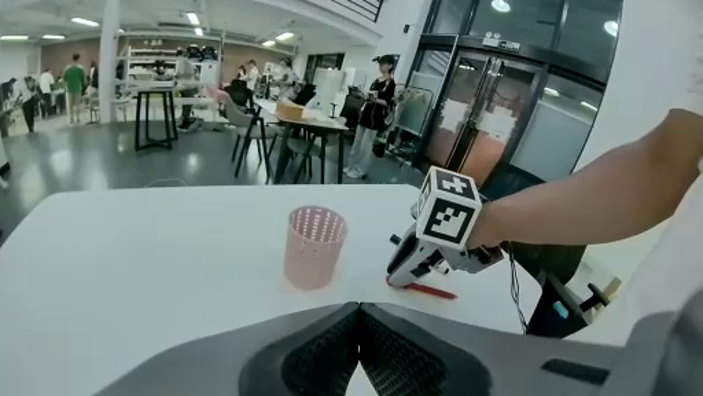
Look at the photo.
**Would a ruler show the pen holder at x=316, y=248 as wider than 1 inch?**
yes

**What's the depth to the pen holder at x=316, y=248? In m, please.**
around 0.25 metres

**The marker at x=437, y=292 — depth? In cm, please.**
around 35 centimetres

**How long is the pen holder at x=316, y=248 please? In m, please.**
around 0.12 metres

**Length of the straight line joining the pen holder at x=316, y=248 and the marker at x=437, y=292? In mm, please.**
around 250 millimetres

